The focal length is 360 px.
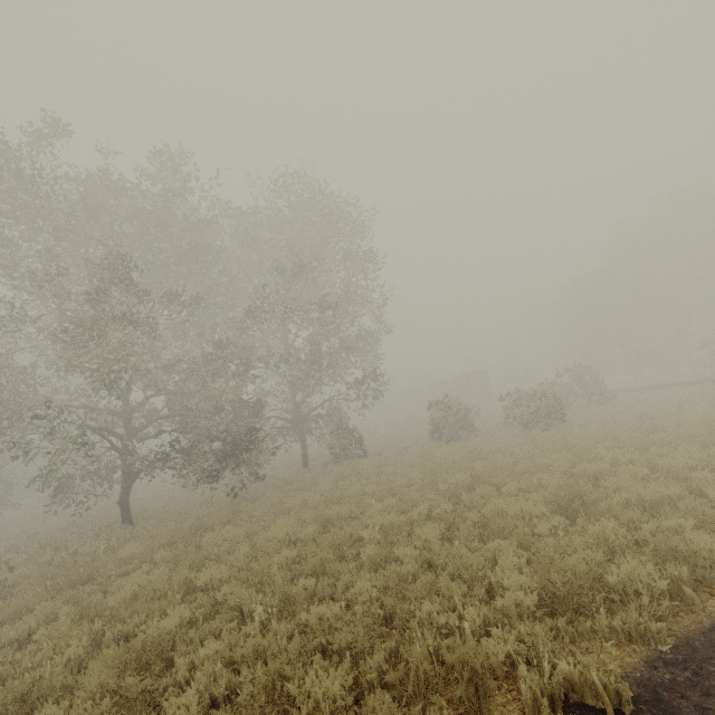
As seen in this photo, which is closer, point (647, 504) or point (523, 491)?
point (647, 504)

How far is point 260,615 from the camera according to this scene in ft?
20.0

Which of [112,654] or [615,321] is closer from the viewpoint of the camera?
[112,654]

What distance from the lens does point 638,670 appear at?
12.5 ft

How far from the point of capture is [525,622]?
4562 mm

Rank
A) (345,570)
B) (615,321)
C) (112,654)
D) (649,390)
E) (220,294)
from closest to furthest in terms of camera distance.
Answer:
1. (112,654)
2. (345,570)
3. (220,294)
4. (649,390)
5. (615,321)

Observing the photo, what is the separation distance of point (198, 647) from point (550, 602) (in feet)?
16.2

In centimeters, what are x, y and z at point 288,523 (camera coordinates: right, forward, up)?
(-195, 1012, -470)

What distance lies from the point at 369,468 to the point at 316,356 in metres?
6.15

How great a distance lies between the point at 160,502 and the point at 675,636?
22347 millimetres

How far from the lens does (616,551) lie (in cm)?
577

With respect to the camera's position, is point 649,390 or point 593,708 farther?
point 649,390

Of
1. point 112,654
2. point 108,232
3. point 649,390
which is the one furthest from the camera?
point 649,390

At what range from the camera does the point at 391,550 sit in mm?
7090

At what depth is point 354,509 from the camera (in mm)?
10891

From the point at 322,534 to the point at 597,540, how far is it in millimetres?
6651

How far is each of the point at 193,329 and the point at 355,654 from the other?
17.3 meters

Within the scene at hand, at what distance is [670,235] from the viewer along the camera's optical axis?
34750 millimetres

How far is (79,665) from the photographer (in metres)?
5.57

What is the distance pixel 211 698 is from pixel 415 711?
2659mm

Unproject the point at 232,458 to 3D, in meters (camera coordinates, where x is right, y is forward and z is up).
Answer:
(-5.23, 15.02, -4.25)
